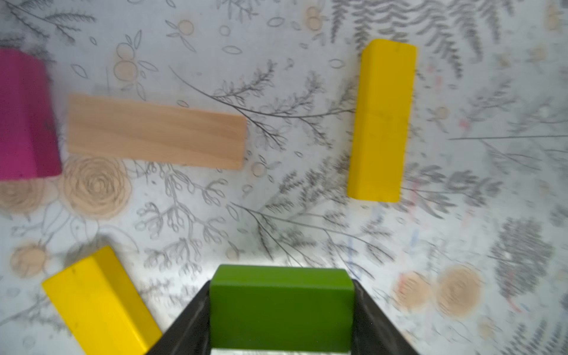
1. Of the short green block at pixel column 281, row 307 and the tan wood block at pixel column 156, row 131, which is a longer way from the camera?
the tan wood block
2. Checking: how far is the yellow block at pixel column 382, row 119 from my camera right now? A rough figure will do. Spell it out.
one hundred twenty-one millimetres
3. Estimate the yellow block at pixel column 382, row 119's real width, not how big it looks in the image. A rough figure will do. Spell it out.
thirty-two millimetres
